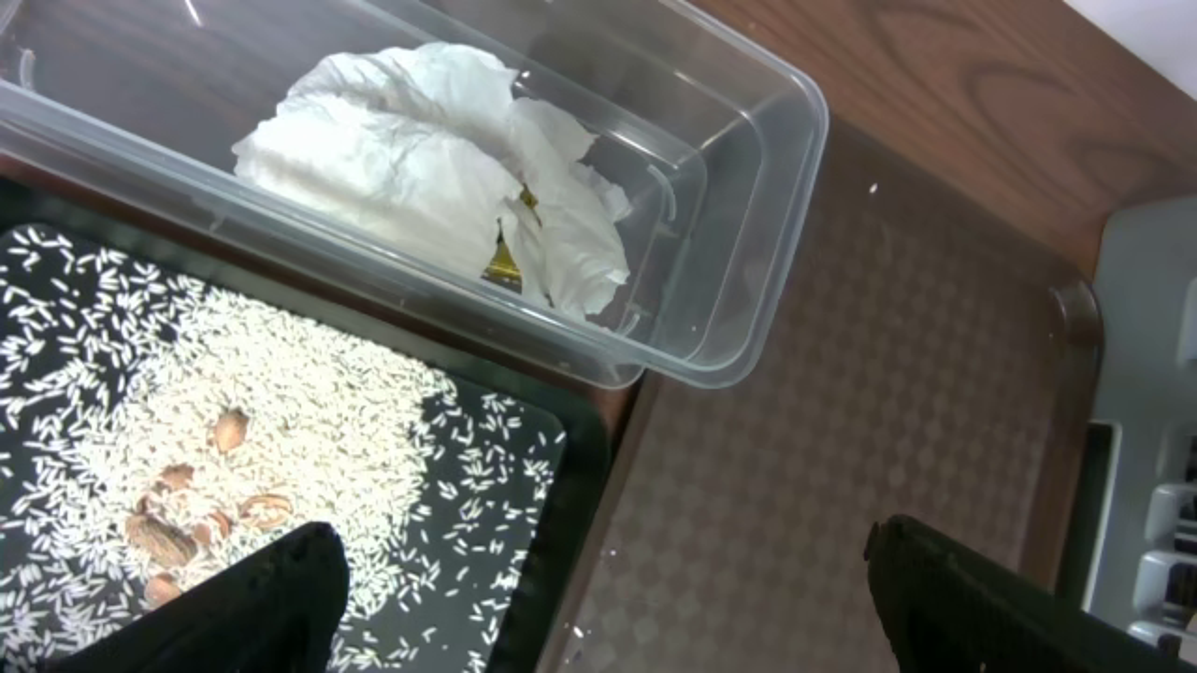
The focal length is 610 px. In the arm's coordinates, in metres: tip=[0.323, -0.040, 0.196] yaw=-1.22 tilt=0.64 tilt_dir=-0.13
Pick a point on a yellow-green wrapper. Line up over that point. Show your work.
Yellow-green wrapper: pixel (502, 264)
Spot straight below the gripper: (459, 451)
Offset right in the picture ≈ 0.008 m
Offset up in the picture ≈ 0.078 m
Picture right, in the arm's axes = (cos(yaw), sin(yaw)) = (cos(-1.22), sin(-1.22)) = (0.344, -0.939)
Picture up, in the arm's axes = (-sin(yaw), cos(yaw)) = (0.939, 0.344)
Move = offset right * picture right + offset up * picture up = 0.008 * (0.344, -0.939) + 0.078 * (0.939, 0.344) = (0.076, 0.019) m
Goal = tip + move = (0.323, -0.040) + (0.076, 0.019) = (0.399, -0.021) m
Length of the move = sqrt(0.076^2 + 0.019^2) = 0.078 m
Lined up before moving (within 0.02 m)? 0.078 >= 0.02, so no
